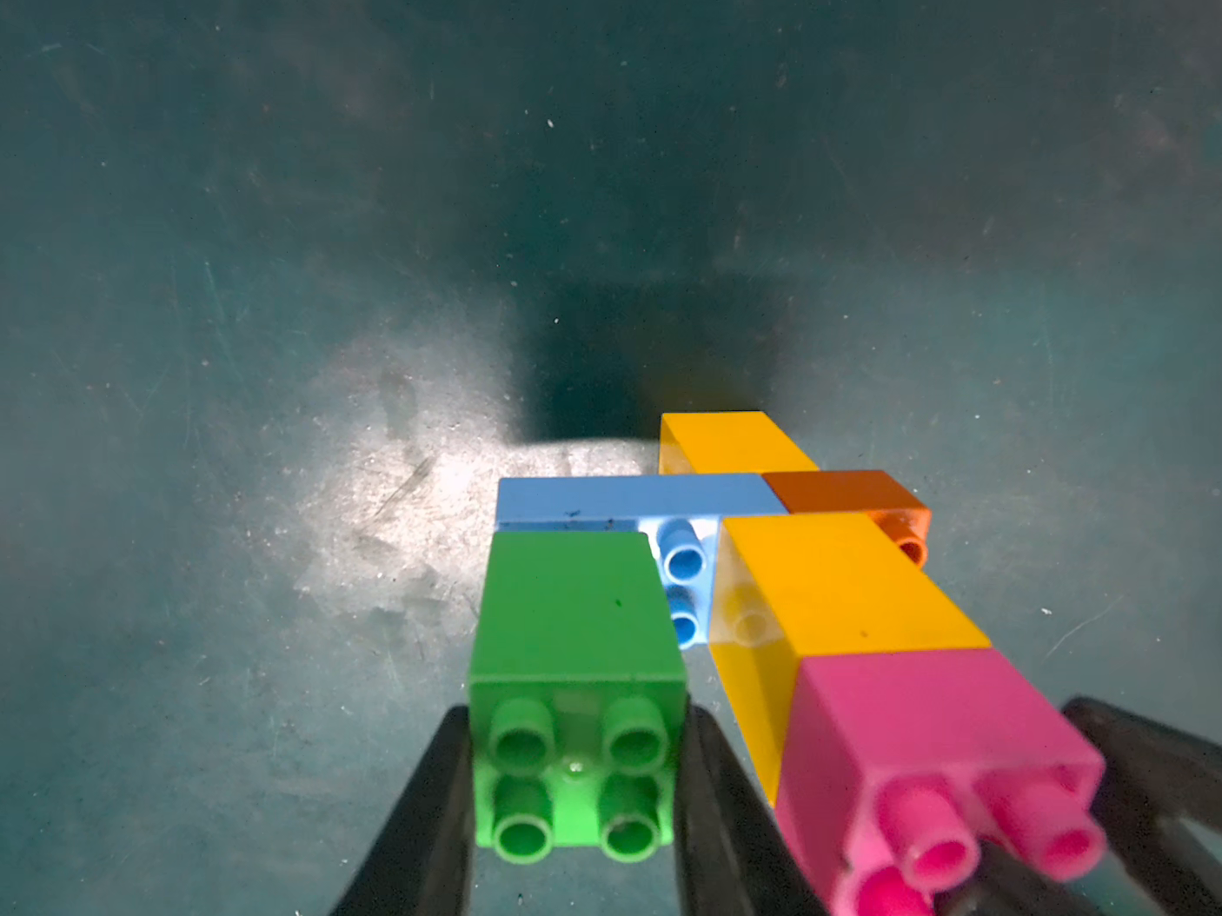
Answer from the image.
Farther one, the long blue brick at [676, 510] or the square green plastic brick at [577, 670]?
The long blue brick

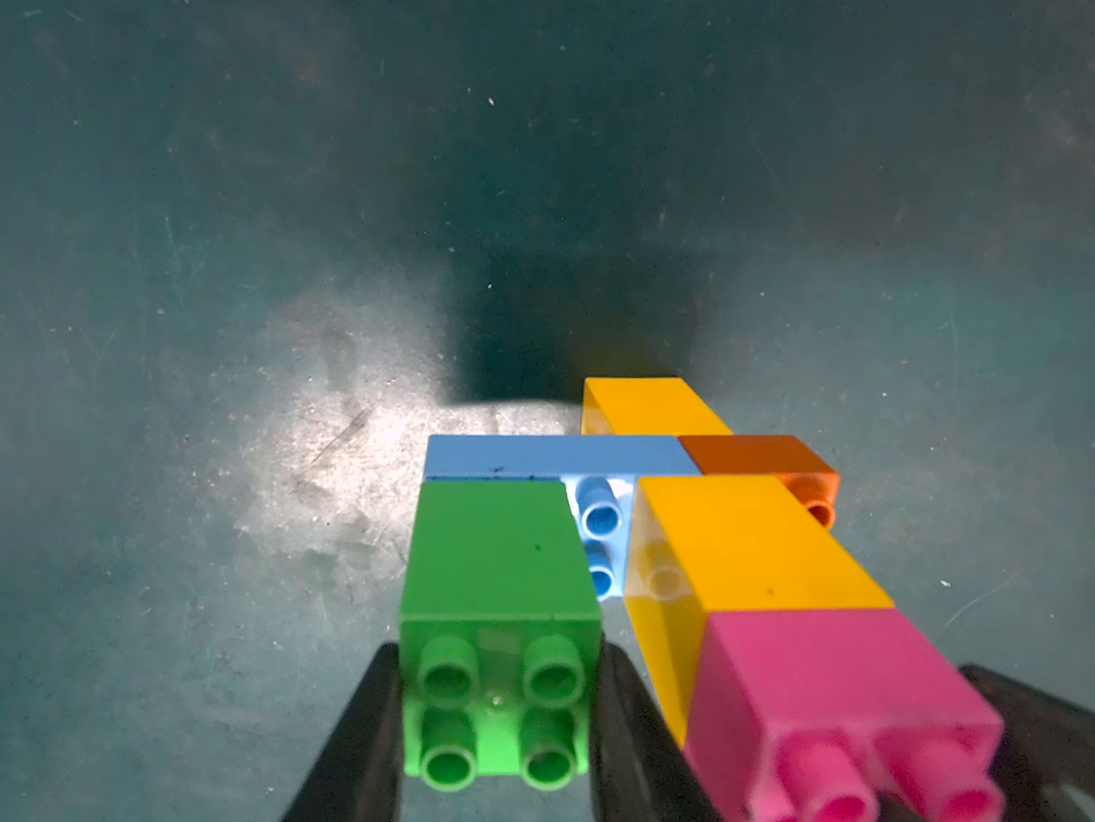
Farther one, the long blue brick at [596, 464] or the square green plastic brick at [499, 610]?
The long blue brick

